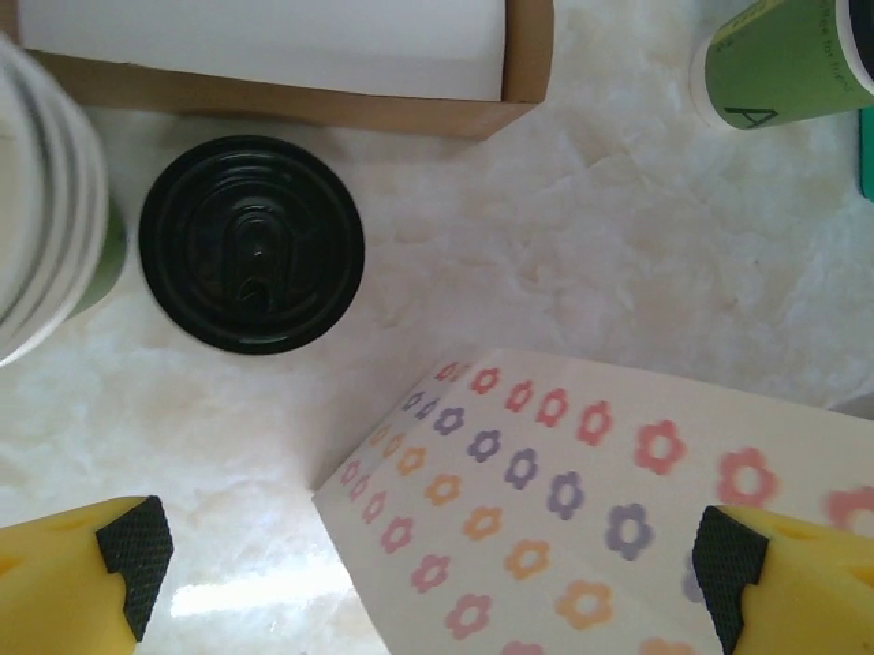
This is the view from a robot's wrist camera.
To push the cup away from the black lid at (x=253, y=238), which side of the cup does my hand go on, right or left, from the camera's view?
A. left B. right
Answer: A
If a banner gradually covered the image from the bottom up, which of the cup or the black lid would be hidden first?
A. the cup B. the black lid
Answer: B
If the cup and the black lid swapped places, on which side of the black lid would the cup then be in the image, right or left?
A. left B. right
Answer: A
